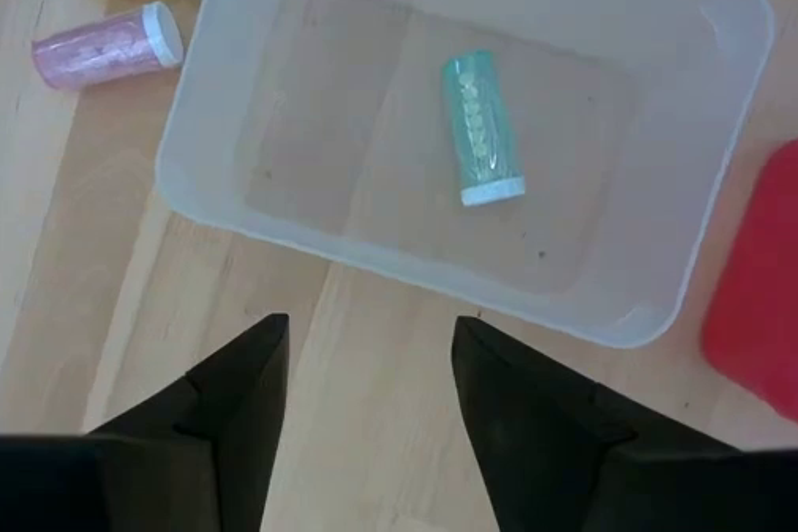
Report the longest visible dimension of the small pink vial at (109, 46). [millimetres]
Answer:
67 mm
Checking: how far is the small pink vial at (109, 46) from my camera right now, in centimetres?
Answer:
22.8 cm
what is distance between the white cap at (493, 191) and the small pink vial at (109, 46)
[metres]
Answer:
0.180 m
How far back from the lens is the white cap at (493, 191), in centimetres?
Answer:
20.8 cm
